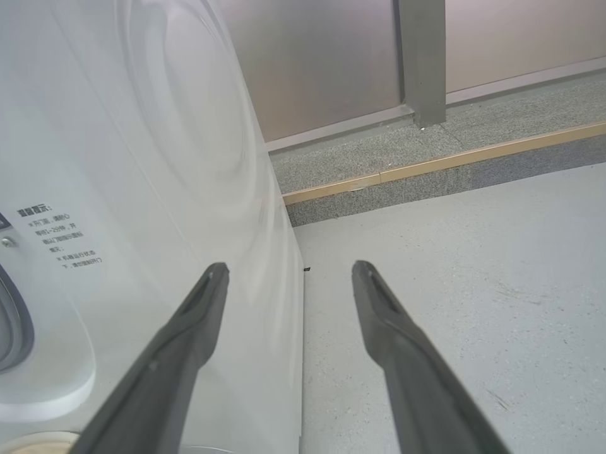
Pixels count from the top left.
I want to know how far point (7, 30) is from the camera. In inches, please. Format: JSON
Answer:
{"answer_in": 5.2}
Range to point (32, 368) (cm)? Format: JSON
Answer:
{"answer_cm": 30.8}
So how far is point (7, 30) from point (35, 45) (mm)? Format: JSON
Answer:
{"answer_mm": 13}
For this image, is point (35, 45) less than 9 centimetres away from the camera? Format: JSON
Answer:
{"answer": false}
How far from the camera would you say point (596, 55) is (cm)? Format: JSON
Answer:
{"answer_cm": 97.4}
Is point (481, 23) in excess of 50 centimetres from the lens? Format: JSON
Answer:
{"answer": true}
